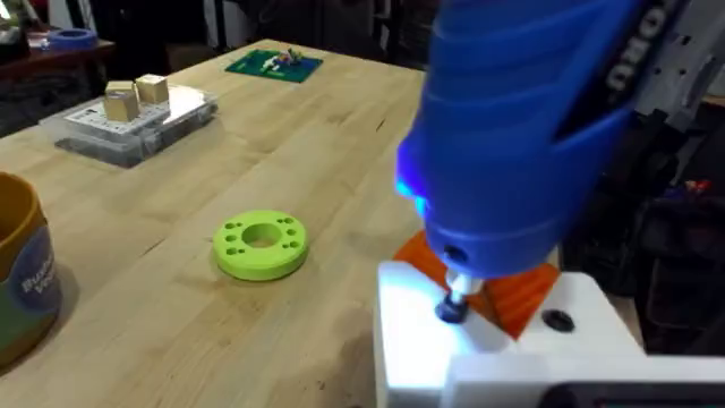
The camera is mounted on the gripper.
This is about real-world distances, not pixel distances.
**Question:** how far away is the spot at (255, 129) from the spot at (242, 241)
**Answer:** approximately 29.0 cm

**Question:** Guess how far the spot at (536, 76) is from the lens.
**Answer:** approximately 9.4 cm

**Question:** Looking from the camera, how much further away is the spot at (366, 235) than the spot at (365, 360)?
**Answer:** approximately 12.7 cm

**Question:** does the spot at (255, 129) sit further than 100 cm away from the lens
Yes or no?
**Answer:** no

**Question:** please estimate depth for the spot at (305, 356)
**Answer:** approximately 31.8 cm

